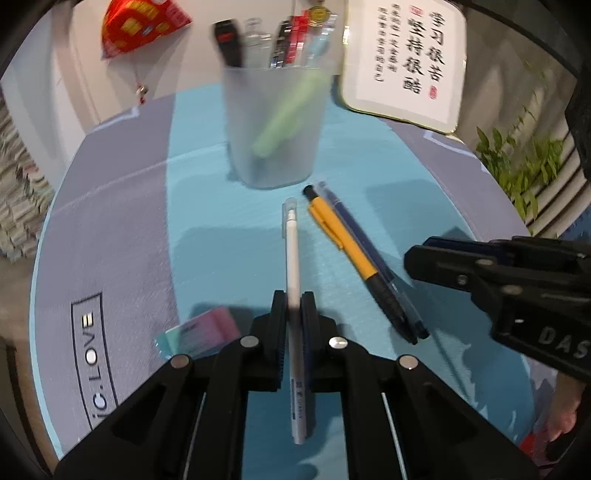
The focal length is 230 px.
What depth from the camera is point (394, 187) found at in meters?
0.187

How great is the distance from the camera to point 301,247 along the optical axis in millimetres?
148

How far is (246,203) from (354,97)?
20.3 cm

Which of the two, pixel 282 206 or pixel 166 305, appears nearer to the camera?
pixel 166 305

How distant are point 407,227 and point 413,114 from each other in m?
0.197

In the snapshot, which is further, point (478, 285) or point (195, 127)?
point (195, 127)

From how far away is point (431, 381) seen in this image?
2.11 inches

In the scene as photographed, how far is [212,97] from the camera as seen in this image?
251 mm

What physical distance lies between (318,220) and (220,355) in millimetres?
110

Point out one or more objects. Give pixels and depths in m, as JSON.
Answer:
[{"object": "teal table mat", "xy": [207, 207], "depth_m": 0.158}, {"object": "green highlighter", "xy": [284, 118], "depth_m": 0.120}, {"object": "white pen", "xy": [293, 259], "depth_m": 0.134}]

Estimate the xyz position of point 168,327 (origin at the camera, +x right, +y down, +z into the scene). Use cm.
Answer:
(-7.7, 5.2, 11.2)

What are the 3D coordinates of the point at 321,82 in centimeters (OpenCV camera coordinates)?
(1.4, -9.1, 10.7)

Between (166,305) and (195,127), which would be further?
(195,127)

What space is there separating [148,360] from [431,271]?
0.548ft

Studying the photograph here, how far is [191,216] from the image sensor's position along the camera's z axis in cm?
15.2

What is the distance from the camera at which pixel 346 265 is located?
0.144 m

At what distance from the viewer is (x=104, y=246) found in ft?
0.430

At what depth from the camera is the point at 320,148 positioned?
203 millimetres
